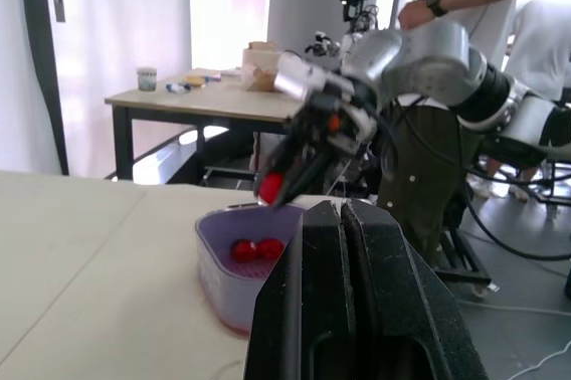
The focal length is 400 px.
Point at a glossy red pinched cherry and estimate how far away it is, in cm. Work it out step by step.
Pixel: (272, 187)
Opposite edges: (264, 200), (276, 173)
Size in the image = sqrt((276 - 264)^2 + (200 - 173)^2) = 30 px
Physical size ≈ 2.7 cm
Depth = focal length * physical size / size in the image = 400 * 2.7 / 30 = 36.0 cm
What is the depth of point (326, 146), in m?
0.317
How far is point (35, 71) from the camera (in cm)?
105.6
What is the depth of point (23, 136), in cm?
102.0
